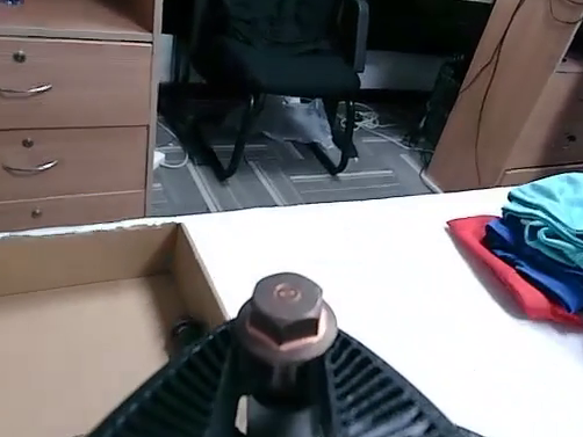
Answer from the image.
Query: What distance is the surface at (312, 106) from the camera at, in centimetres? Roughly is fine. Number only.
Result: 251
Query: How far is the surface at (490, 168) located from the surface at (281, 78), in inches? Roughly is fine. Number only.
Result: 34
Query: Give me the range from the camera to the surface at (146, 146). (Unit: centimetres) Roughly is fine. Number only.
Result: 126
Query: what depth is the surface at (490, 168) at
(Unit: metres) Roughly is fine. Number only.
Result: 1.95
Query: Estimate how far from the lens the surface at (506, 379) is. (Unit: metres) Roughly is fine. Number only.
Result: 0.40
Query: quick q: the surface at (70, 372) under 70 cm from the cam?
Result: yes
